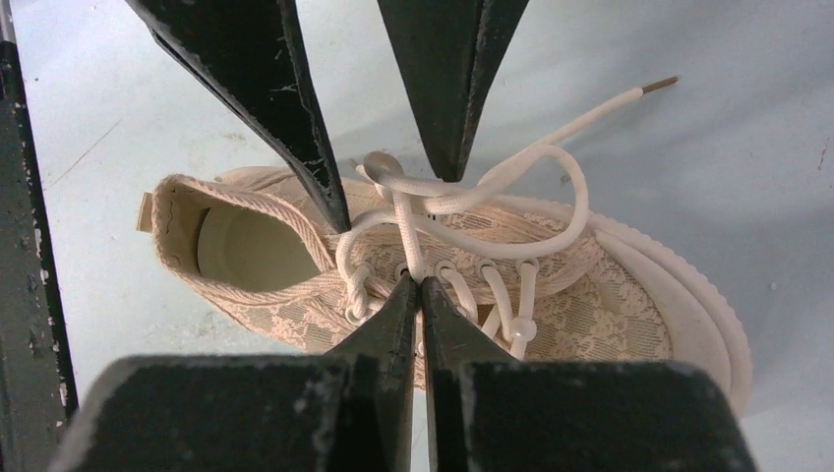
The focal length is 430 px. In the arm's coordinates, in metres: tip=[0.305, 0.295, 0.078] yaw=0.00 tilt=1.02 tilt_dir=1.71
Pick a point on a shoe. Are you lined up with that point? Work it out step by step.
Shoe: pixel (571, 289)
Going straight down, the gripper lands at: (451, 287)
Error right in the picture ≈ 0.054 m
Error up in the picture ≈ -0.002 m
Picture right, in the arm's axes = (cos(yaw), sin(yaw)) = (cos(0.00), sin(0.00)) = (1.000, 0.000)
Picture up, in the arm's axes = (-sin(yaw), cos(yaw)) = (0.000, 1.000)
Move = error right · picture right + error up · picture up = 0.054 · (1.000, 0.000) + (-0.002) · (0.000, 1.000) = (0.054, -0.002) m
Goal = tip + move = (0.305, 0.295) + (0.054, -0.002) = (0.359, 0.293) m
Distance to move = √(0.054² + (-0.002)²) = 0.054 m
Lined up (within 0.02 m)? 0.054 ≥ 0.02, so no
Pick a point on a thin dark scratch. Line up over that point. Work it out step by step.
Thin dark scratch: pixel (68, 171)
Going straight down, the gripper lands at: (451, 287)
Error right in the picture ≈ -0.259 m
Error up in the picture ≈ 0.081 m
Picture right, in the arm's axes = (cos(yaw), sin(yaw)) = (cos(0.00), sin(0.00)) = (1.000, 0.000)
Picture up, in the arm's axes = (-sin(yaw), cos(yaw)) = (0.000, 1.000)
Move = error right · picture right + error up · picture up = -0.259 · (1.000, 0.000) + 0.081 · (0.000, 1.000) = (-0.259, 0.081) m
Goal = tip + move = (0.305, 0.295) + (-0.259, 0.081) = (0.046, 0.376) m
Distance to move = √((-0.259)² + 0.081²) = 0.271 m
Lined up before moving (within 0.02 m)? 0.271 ≥ 0.02, so no
